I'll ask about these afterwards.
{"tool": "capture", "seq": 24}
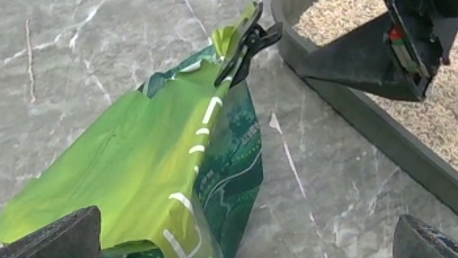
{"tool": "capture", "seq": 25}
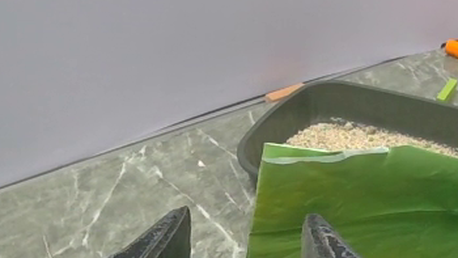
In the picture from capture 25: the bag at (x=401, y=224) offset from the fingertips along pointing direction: 33 millimetres
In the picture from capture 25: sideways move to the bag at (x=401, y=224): right by 61 millimetres
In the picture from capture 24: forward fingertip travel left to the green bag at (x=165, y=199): 58 millimetres
